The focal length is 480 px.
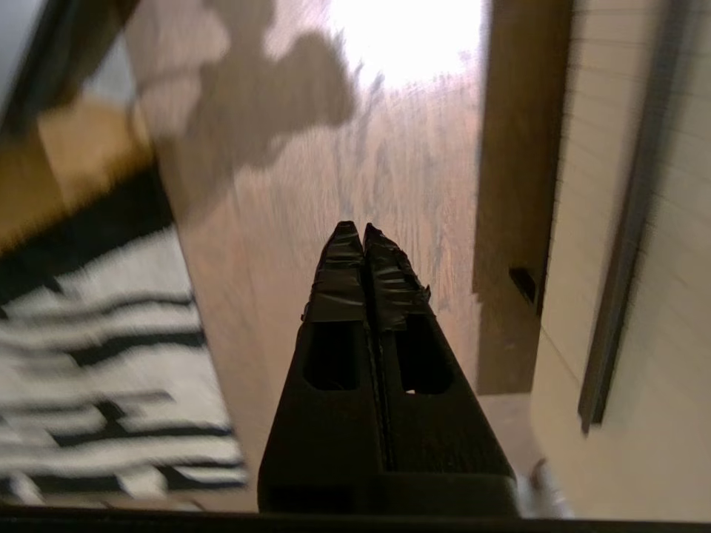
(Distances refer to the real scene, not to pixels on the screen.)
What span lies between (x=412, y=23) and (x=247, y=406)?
59.6 cm

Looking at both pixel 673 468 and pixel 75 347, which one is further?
pixel 75 347

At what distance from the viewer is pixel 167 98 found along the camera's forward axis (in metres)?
0.54

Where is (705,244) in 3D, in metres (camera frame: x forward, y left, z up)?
(0.289, -0.201, 0.013)

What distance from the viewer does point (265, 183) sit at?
59.1 cm

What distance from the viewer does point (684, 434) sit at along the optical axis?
0.31 meters

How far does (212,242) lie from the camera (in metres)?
0.62

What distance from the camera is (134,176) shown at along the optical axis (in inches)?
22.56

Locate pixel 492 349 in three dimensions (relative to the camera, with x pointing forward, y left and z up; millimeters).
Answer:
(721, -201, -124)

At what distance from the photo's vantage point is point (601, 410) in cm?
41.1

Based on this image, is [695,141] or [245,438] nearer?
[695,141]

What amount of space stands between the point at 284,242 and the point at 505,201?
0.941 feet

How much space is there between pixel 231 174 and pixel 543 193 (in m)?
0.39

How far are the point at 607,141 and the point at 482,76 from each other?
19.8 centimetres

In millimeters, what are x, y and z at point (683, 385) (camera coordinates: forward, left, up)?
(312, -204, -75)

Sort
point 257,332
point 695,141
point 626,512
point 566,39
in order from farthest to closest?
point 257,332 > point 566,39 > point 626,512 > point 695,141

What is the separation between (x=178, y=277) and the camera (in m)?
0.64

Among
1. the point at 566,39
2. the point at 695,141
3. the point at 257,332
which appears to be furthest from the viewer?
the point at 257,332

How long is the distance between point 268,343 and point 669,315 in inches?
20.23

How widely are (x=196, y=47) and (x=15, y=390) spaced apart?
0.59 m

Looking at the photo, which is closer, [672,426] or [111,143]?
[672,426]

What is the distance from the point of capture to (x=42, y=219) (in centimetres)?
58.6

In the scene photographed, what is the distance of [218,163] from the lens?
22.64 inches
